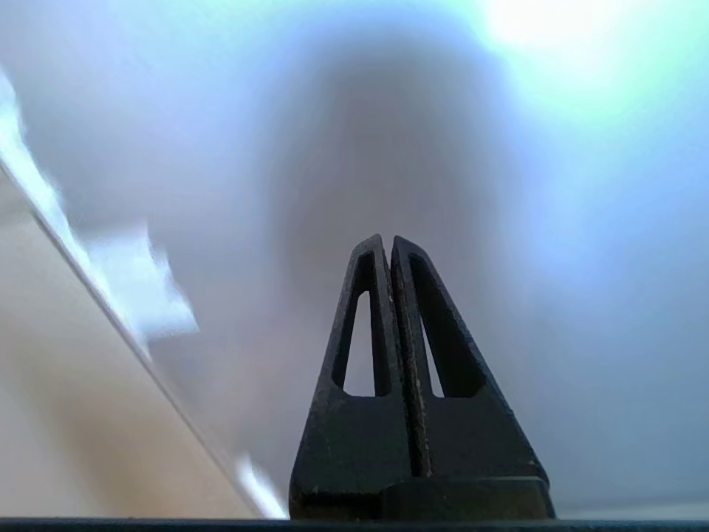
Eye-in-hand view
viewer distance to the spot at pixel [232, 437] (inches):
17
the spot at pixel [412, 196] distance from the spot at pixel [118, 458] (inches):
16
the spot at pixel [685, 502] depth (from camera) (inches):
13
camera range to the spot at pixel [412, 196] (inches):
11
